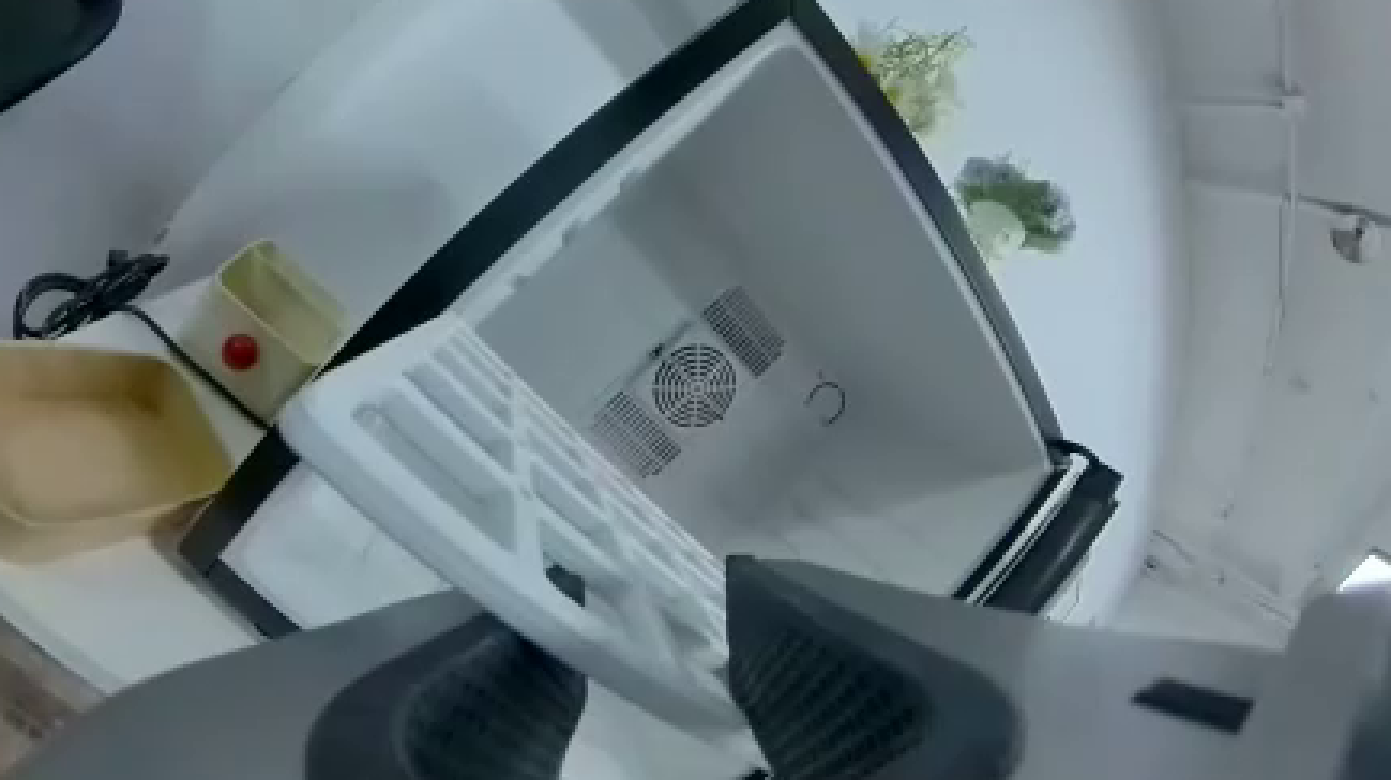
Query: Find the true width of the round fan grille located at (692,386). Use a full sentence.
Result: For the round fan grille located at (692,386), the width is 7.6 cm.
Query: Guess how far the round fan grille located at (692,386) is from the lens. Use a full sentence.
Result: The round fan grille located at (692,386) lies at roughly 43.9 cm from the camera.
